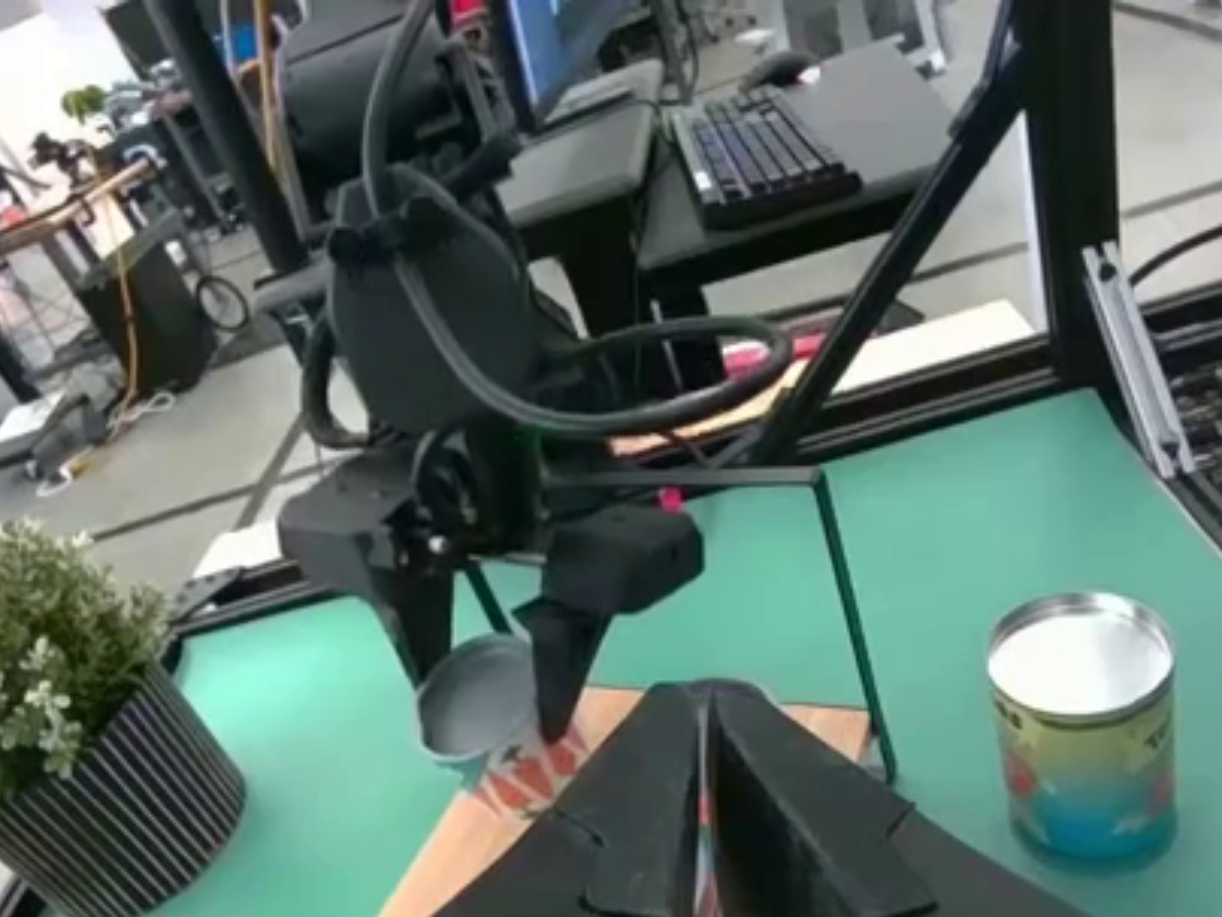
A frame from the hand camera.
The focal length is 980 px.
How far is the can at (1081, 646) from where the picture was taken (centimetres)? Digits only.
37.5
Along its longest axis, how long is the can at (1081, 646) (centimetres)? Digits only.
10.7
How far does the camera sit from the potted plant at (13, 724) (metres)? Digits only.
0.482
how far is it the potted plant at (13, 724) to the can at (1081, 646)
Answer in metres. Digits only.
0.491
